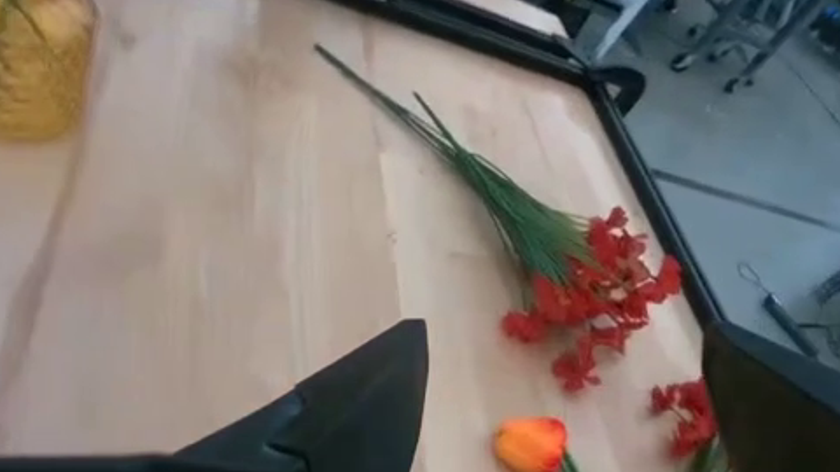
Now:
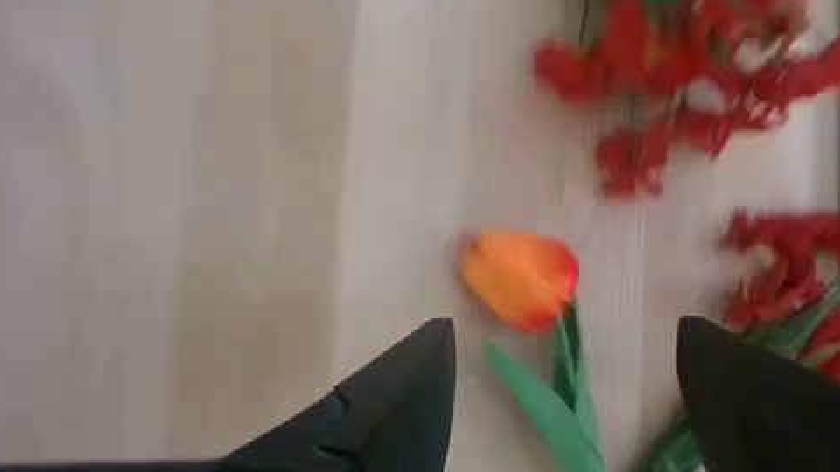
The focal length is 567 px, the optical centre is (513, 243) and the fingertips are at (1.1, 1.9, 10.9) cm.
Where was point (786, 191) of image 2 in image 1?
[678, 365]
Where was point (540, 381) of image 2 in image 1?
out of view
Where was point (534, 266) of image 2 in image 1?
[541, 429]
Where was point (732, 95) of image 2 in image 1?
[615, 315]
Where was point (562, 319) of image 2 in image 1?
[566, 461]
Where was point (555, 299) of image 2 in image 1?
[559, 444]
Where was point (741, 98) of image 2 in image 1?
[621, 315]
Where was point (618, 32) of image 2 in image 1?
[543, 299]
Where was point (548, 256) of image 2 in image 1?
[547, 423]
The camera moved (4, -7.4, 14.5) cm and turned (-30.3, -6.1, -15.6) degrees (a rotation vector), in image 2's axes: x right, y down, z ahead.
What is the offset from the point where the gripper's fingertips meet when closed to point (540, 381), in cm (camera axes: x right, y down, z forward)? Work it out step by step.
Same point in image 1: out of view, so can't triangulate
Estimated depth ~ 21.7 cm
Right of the camera = (x - centre x) * depth / focal length = (540 - 513) * 21.7 / 567 = 1.0 cm
Down from the camera = (y - centre y) * depth / focal length = (381 - 243) * 21.7 / 567 = 5.3 cm
Offset = (right, down, depth) - fingertips = (1.0, 5.3, 21.7) - (1.1, 1.9, 10.9) = (-0.1, 3.4, 10.8) cm
Is that point where the fingertips would close? no
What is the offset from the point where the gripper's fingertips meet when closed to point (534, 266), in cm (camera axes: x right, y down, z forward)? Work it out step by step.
Same point in image 1: (541, 429)
Lens distortion: small
With the camera's turn undone = (541, 429) rotated by (30.3, 6.1, 15.6) degrees = (592, 134)
Disparity in y = 134 - 266 = -132 px
Pixels from centre = 134 - 243 = -109 px
Depth = (focal length * move down - pixels from centre * move ahead) / disparity = (567 * (-7.4) - (-109) * 14.5) / (-132) = (-4195.8 - (-1580.5)) / (-132) = -2615.3 / (-132) = 19.8 cm
Right of the camera = (x - centre x) * depth / focal length = (534 - 513) * 19.8 / 567 = 0.7 cm
Down from the camera = (y - centre y) * depth / focal length = (266 - 243) * 19.8 / 567 = 0.8 cm
Offset = (right, down, depth) - fingertips = (0.7, 0.8, 19.8) - (1.1, 1.9, 10.9) = (-0.4, -1.1, 8.9) cm
Is that point where the fingertips would close? no
